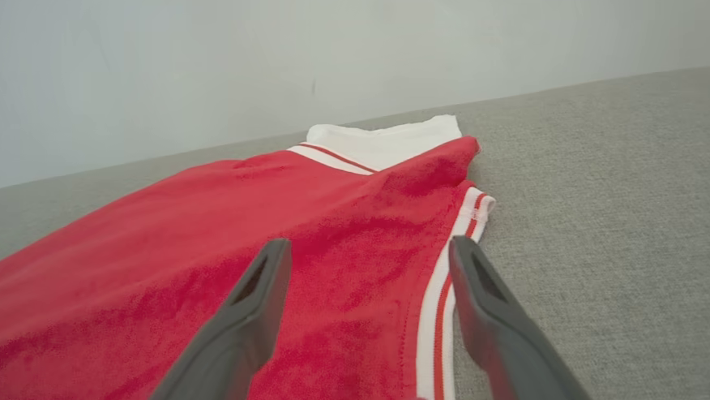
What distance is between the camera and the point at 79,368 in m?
0.186

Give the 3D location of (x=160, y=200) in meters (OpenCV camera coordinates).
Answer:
(-0.139, 0.001, 0.294)

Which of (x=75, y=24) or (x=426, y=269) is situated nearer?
(x=426, y=269)

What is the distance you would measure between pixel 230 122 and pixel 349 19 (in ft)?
0.774

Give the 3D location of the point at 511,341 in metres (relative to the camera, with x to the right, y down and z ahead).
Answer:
(0.031, 0.028, 0.073)

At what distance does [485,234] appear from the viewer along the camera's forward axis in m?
0.213

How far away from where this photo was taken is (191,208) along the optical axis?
0.276 metres

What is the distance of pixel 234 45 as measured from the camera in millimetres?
571

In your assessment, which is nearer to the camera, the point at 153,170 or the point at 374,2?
the point at 153,170

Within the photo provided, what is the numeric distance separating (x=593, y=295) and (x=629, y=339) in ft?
0.080

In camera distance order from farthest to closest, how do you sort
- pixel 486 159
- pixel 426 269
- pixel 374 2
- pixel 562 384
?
pixel 374 2
pixel 486 159
pixel 426 269
pixel 562 384

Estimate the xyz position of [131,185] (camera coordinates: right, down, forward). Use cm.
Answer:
(-20.9, -1.3, 38.6)

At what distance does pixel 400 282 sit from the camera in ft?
0.627

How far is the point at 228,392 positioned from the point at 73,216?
0.359 metres

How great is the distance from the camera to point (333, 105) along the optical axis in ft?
1.953

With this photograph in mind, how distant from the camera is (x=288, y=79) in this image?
0.585 m

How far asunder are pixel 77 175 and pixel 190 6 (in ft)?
0.849

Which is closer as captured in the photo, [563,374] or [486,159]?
[563,374]

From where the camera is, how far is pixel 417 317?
17.2 cm

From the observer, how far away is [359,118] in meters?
0.598

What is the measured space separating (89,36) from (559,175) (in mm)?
642

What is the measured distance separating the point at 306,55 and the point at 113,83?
297 millimetres

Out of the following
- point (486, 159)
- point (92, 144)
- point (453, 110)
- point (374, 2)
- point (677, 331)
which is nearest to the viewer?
point (677, 331)
